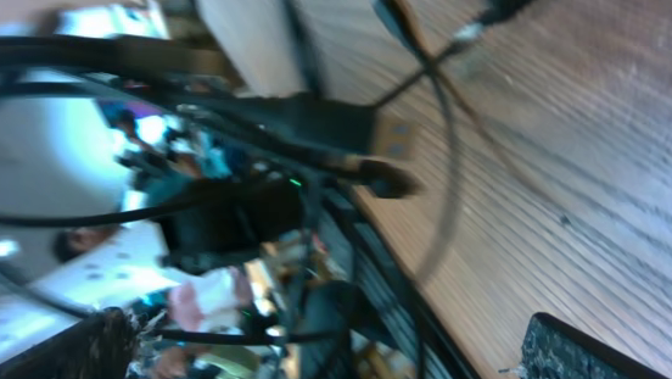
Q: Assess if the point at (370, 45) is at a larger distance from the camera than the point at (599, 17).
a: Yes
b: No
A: a
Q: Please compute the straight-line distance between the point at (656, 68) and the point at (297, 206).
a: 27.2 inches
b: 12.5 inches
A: b
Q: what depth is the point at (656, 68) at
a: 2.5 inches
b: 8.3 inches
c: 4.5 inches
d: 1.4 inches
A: c
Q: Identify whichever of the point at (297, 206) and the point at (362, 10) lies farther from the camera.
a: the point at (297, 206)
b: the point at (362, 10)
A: a
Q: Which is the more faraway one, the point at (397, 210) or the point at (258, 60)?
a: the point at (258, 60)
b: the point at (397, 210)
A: a
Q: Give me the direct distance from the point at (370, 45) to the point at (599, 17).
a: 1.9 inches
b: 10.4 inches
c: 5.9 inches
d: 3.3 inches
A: c
